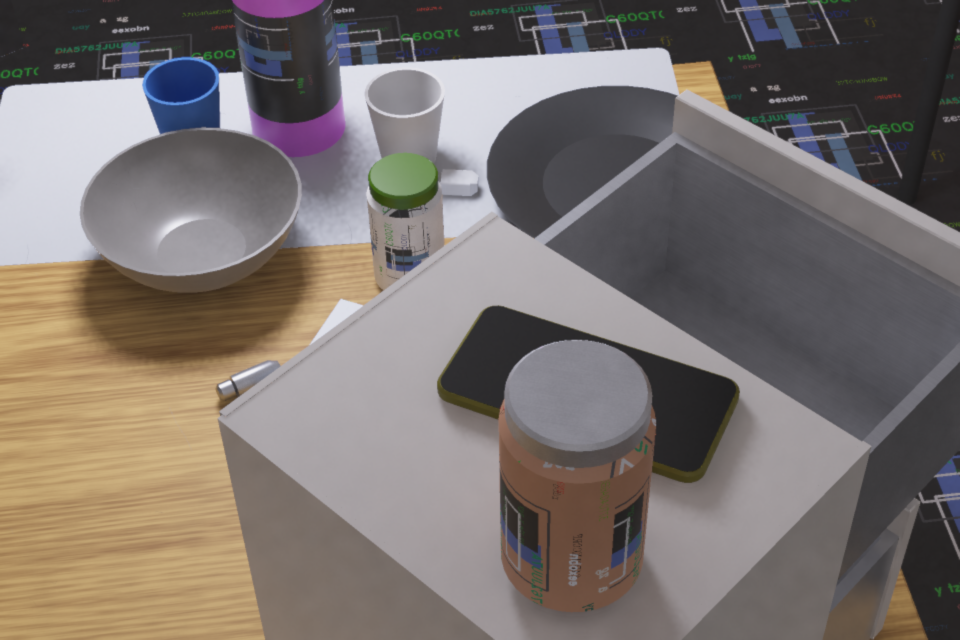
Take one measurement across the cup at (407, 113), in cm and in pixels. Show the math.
True size ≈ 6.4 cm
Opposite edges: (369, 111), (441, 116)
Size in pixels = sqrt((441 - 369)^2 + (116 - 111)^2) = 72 px
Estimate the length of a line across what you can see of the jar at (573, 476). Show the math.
True size ≈ 6.6 cm
Opposite edges: (499, 476), (650, 476)
Size in pixels = 650 - 499 = 151 px
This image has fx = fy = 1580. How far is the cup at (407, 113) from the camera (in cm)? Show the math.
Distance from the camera = focal length * true size / size in pixels = 1580 * 6.4 / 72 = 140.4 cm
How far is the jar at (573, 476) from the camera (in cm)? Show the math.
Distance from the camera = focal length * true size / size in pixels = 1580 * 6.6 / 151 = 69.1 cm
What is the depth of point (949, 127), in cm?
244.3
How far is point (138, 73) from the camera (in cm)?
257.8
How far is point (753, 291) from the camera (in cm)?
105.6
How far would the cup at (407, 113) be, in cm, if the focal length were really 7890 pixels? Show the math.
Distance from the camera = focal length * true size / size in pixels = 7890 * 6.4 / 72 = 701.3 cm
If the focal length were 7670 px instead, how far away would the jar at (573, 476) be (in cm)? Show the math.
Distance from the camera = focal length * true size / size in pixels = 7670 * 6.6 / 151 = 335.2 cm
